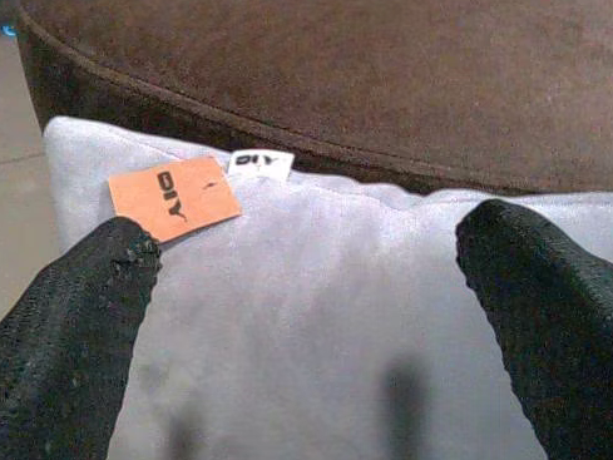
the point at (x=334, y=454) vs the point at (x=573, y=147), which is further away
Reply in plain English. Probably the point at (x=573, y=147).
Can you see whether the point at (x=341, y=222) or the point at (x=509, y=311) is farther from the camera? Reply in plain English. The farther one is the point at (x=341, y=222).
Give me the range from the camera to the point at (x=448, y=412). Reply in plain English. The camera is 195 millimeters from the point at (x=448, y=412).
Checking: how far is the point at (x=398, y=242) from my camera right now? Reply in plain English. Estimated at 205 millimeters.
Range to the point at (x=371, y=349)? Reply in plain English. Estimated at 193 millimeters.
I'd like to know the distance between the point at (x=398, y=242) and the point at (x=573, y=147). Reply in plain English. Straight line: 117 millimeters.
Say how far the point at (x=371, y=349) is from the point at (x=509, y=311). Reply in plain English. They're about 106 millimeters apart.
